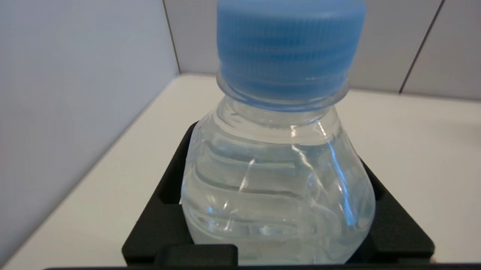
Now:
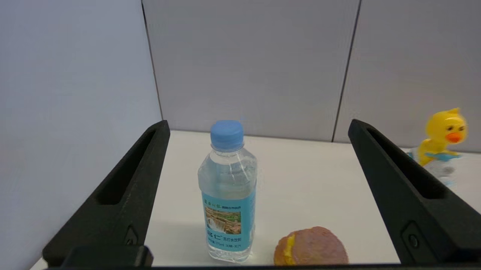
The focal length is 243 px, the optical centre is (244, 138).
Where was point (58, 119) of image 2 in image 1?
[17, 60]
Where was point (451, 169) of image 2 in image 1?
out of view
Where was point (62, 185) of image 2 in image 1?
[44, 151]
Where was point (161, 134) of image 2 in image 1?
on the gripper
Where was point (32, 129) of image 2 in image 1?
out of view
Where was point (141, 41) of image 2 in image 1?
out of view
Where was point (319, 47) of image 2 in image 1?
out of view
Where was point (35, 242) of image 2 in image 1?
[17, 223]
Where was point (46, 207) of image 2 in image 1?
[25, 182]
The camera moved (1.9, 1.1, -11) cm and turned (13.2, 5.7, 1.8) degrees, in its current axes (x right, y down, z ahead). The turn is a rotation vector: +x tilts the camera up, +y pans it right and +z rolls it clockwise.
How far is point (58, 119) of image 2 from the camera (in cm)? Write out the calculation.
Match in image 1: (17, 60)
Lens distortion: small
Corrected for the turn = (17, 60) rotated by (-13.2, -5.7, -1.8) degrees = (-23, 121)
Parallax in x = -23 − 58 = -81 px
Pixels from centre = -23 − 244 = -267 px
Depth = (focal length × move right − pixels from centre × move ahead) ÷ parallax = (243 × 1.9 − (-267) × (-11)) ÷ (-81) = (461.7 − 2937) ÷ (-81) = -2475.3 ÷ (-81) = 30.6 cm
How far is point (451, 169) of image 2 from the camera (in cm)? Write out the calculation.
Match in image 1: out of view, so can't triangulate
Estimated depth ≈ 39.5 cm
